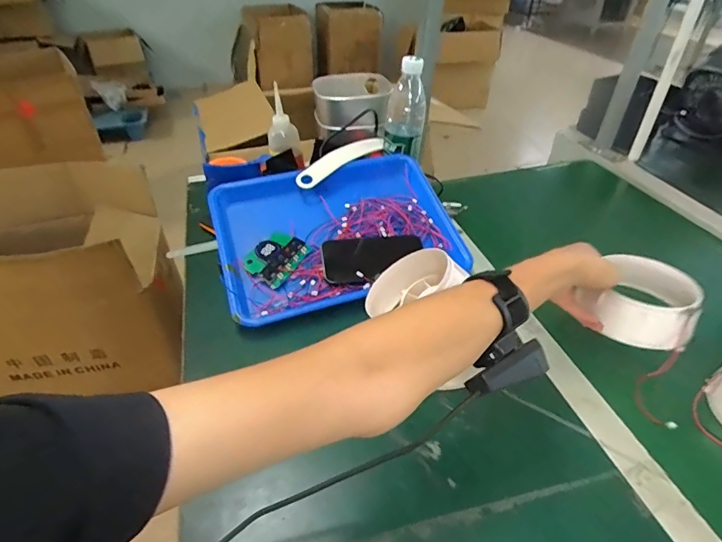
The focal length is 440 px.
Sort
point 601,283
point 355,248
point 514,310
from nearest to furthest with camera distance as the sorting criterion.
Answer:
point 514,310, point 601,283, point 355,248

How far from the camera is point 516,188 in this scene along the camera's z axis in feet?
3.08

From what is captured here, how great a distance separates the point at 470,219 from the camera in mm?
901

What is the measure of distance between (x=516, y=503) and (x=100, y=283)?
3.380 feet

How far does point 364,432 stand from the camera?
0.28m

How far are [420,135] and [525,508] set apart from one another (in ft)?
1.83

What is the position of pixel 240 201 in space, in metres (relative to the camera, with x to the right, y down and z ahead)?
(-0.179, -0.103, 0.659)

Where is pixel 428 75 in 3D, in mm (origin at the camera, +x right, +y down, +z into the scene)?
(105, -307, 690)

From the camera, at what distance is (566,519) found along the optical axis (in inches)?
15.41

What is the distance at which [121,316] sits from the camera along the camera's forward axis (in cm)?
117.6

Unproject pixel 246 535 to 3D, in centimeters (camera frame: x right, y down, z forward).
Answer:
(-9.8, 22.5, 37.5)

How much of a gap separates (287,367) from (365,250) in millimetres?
387

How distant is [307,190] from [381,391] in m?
0.46

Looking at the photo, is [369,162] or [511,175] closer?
[369,162]

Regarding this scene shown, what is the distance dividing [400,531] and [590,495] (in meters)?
0.17

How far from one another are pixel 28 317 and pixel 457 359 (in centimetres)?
116.9

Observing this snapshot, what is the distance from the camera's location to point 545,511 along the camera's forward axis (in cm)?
39.3

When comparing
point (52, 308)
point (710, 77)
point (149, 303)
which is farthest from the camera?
point (149, 303)

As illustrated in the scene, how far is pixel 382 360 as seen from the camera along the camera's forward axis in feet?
0.93

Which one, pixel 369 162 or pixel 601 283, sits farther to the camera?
pixel 369 162

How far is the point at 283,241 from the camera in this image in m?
0.62

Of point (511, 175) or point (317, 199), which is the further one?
point (511, 175)

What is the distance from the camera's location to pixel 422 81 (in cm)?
69.3
